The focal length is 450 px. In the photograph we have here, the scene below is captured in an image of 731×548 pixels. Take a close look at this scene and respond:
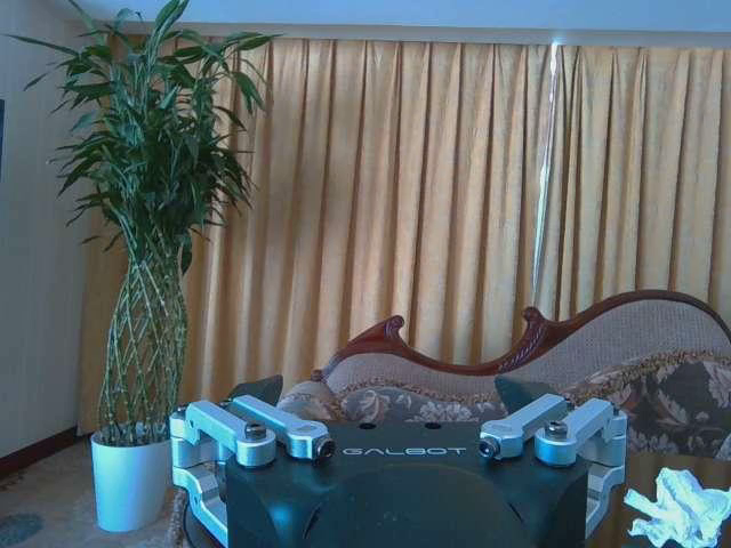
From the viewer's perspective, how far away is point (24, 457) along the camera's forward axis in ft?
7.255

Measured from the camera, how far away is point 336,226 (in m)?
2.481

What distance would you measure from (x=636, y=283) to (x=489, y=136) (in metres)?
1.096

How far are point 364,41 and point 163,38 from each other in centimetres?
110.6

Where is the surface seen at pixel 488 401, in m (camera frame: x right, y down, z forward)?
(0.446, 0.446, 1.653)

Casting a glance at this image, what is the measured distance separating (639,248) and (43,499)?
10.133 feet

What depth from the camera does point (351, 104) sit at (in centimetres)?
246.9

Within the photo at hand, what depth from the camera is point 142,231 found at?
179.7 cm

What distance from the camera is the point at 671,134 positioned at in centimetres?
235.2

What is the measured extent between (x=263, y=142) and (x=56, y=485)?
1973 millimetres

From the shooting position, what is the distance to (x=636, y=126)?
2.371m

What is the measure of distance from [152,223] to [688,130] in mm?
2671

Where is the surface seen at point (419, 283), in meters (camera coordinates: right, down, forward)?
(0.284, 0.018, 2.433)

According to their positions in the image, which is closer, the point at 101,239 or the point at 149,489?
the point at 149,489

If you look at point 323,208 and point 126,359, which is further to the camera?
point 323,208

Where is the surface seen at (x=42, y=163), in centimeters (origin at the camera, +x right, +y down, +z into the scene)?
(-161.4, -58.1, 221.8)

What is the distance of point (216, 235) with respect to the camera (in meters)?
2.510

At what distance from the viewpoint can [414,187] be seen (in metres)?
2.429

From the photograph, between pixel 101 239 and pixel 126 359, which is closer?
pixel 126 359

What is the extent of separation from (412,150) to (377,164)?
207 mm

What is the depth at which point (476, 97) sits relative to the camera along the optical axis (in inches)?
95.16
